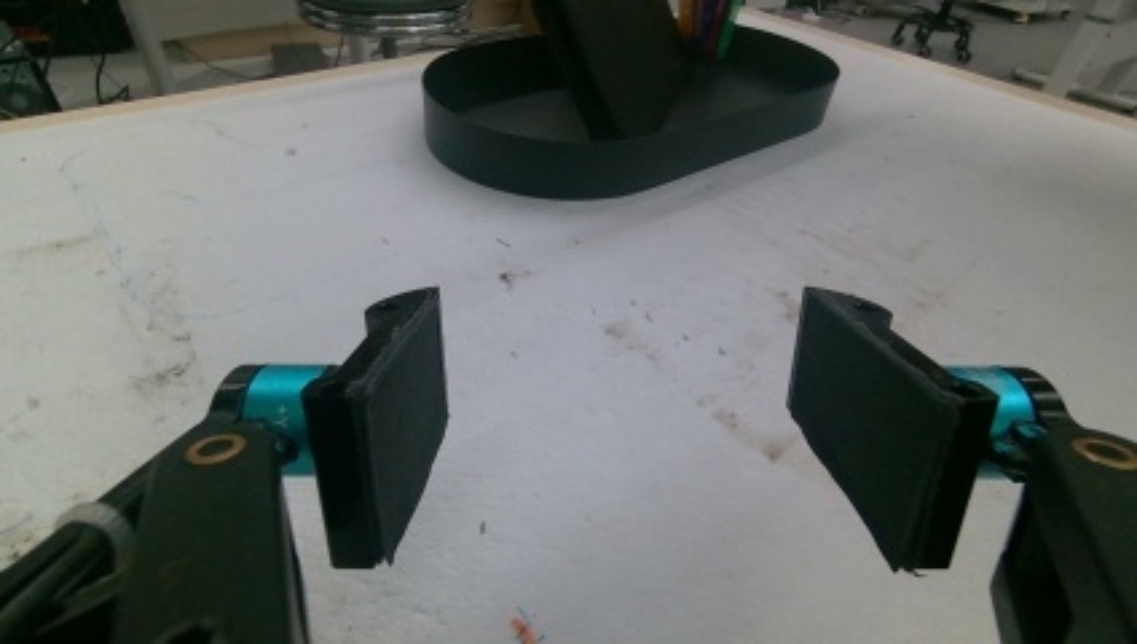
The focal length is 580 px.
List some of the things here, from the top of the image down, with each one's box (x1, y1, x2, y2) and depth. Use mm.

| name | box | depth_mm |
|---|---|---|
| cardboard box | [177, 21, 341, 62] | 2056 |
| black oval tray | [421, 27, 839, 199] | 358 |

